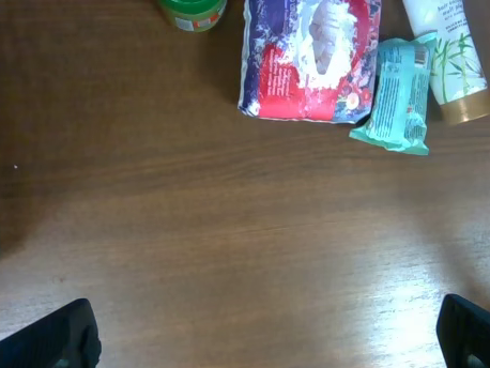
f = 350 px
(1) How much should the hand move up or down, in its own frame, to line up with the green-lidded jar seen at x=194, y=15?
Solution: up by 7.9 centimeters
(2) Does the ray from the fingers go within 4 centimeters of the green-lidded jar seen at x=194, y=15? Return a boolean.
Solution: false
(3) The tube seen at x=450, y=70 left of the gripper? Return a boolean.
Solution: false
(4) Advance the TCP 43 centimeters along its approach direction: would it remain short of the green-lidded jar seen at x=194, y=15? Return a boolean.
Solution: false
